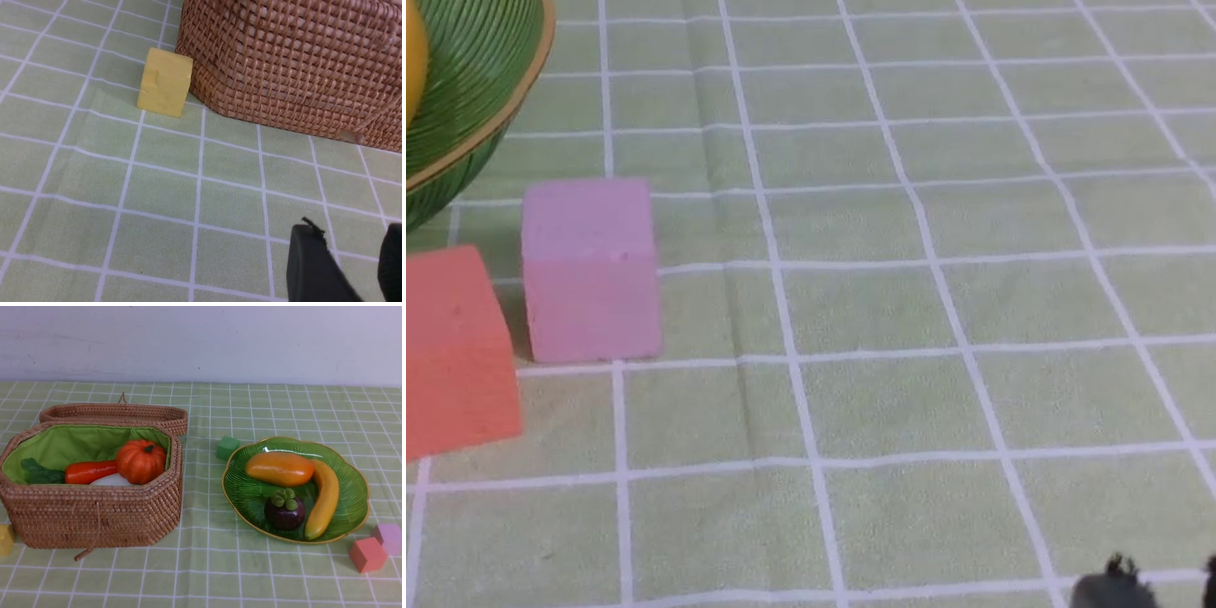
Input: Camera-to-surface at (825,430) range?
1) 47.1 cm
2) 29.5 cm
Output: 2)
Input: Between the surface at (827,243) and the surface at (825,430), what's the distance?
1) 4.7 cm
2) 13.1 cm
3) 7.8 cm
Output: 3)
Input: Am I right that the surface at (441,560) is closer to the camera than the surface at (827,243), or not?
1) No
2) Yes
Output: 2)
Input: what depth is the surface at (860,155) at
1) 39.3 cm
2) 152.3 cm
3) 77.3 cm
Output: 1)
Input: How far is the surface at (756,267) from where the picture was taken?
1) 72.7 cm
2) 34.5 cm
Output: 2)
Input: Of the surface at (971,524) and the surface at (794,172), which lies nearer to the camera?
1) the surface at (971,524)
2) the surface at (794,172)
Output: 1)
